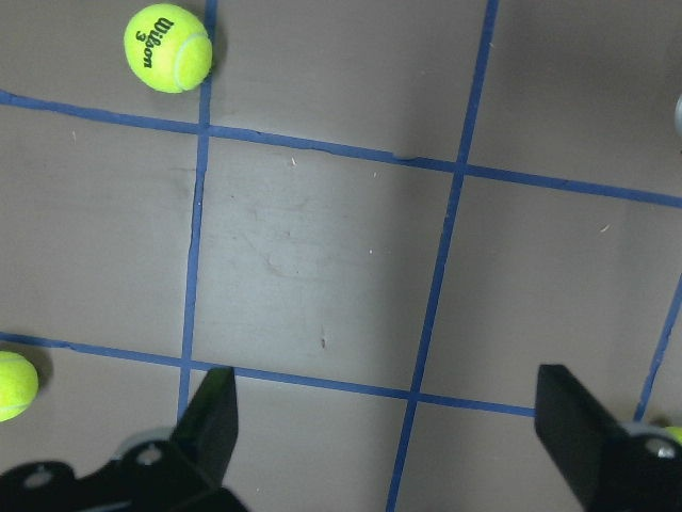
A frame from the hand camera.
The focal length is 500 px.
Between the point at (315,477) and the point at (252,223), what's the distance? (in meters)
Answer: 0.288 meters
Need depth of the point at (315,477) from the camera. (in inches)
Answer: 21.5 inches
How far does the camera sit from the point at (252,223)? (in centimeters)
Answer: 47.5 centimeters
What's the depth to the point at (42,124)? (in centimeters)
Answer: 45.2 centimeters
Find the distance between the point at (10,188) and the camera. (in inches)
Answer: 18.4 inches
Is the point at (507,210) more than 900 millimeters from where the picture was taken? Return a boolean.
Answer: false
